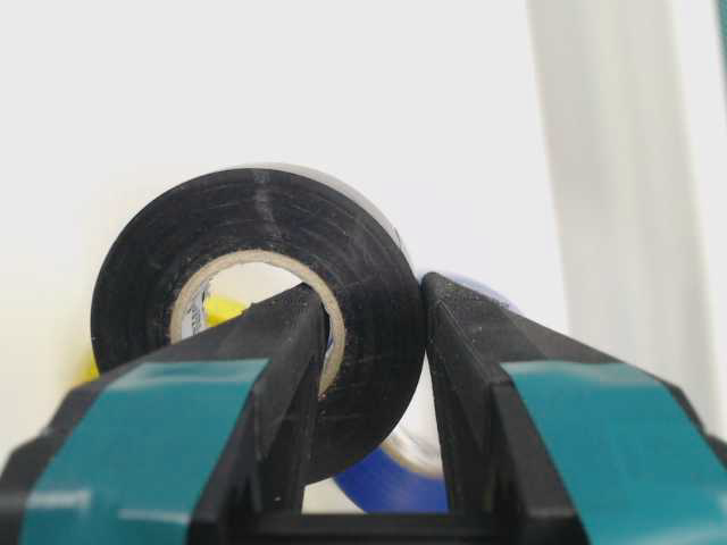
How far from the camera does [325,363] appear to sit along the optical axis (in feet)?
0.474

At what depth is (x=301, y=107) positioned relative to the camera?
224 millimetres

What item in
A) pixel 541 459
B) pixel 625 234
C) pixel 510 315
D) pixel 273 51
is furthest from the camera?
pixel 273 51

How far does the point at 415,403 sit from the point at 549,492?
0.153m

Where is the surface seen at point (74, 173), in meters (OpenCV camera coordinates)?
(-0.093, -0.031, 0.240)

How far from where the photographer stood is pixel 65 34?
0.237m

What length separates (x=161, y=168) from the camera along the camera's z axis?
23.5 centimetres

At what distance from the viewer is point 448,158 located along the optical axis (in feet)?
0.711

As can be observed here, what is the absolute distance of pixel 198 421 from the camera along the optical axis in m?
0.081

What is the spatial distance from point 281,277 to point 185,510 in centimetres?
16.3

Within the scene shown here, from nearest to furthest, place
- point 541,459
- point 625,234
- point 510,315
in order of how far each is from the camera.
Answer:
1. point 541,459
2. point 510,315
3. point 625,234

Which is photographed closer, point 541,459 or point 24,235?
point 541,459

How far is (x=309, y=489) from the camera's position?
0.776 ft

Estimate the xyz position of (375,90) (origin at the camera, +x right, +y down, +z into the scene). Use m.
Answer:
(0.007, -0.054, 0.219)

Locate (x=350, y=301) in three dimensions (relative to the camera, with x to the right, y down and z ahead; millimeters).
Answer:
(0, 7, 141)

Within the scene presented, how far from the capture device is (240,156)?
9.04 inches

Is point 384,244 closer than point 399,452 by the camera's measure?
Yes

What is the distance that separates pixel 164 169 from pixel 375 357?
123 millimetres

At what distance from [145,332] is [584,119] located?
137mm

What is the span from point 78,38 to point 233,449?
0.200m

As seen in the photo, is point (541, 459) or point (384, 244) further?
point (384, 244)

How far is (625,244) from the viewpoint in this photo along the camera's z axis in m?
0.204

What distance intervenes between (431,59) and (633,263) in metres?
0.083
